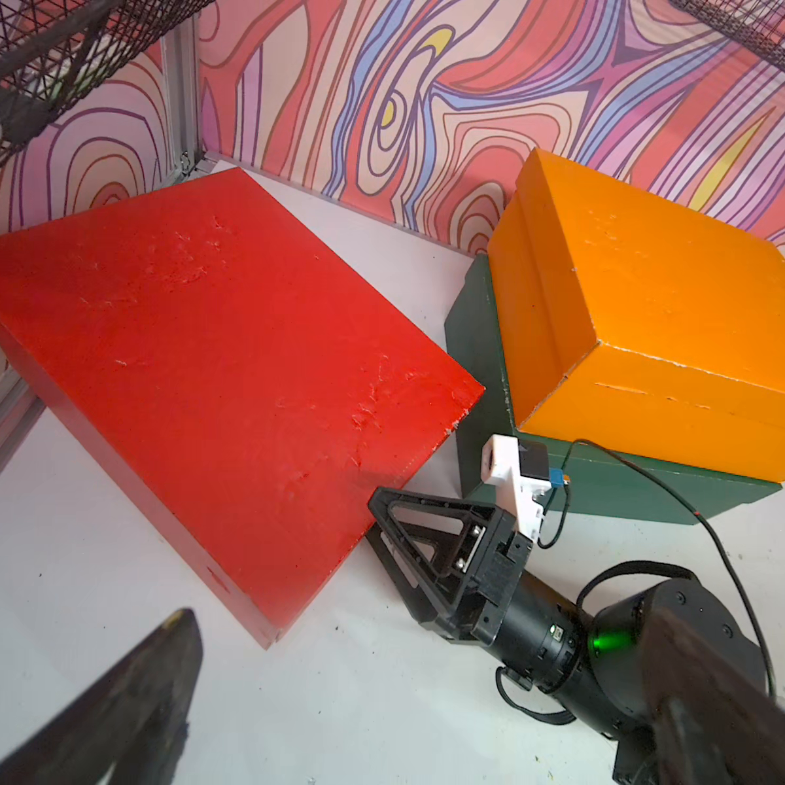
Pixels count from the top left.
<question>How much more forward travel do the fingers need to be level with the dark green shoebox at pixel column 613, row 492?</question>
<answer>12.1 in from the fingertips.</answer>
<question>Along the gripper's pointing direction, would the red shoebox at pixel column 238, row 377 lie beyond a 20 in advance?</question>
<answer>No</answer>
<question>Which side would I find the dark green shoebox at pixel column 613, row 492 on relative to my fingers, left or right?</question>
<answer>From what I can see, right.</answer>
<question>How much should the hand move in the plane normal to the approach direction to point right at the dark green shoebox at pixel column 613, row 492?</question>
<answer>It's 8.4 in to the right and 8.5 in down.</answer>
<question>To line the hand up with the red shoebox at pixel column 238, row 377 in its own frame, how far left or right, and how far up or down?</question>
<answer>In gripper coordinates, pointing the fingers straight at the red shoebox at pixel column 238, row 377 calls for a shift of 5.2 in to the left and 2.2 in down.</answer>
